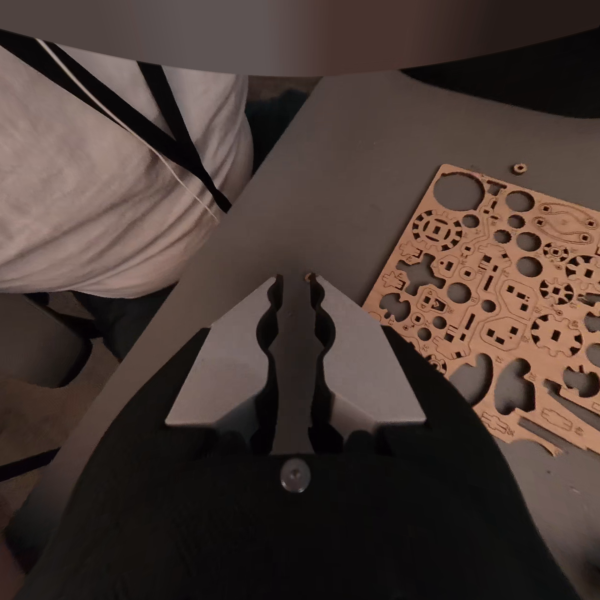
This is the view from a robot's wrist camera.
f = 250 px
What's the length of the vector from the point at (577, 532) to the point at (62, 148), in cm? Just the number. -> 34.2
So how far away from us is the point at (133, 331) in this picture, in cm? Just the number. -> 31.8
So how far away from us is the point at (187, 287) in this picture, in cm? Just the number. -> 18.3
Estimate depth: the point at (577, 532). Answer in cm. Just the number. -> 11.6
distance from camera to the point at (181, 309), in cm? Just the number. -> 17.9
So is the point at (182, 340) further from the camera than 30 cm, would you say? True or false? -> False.
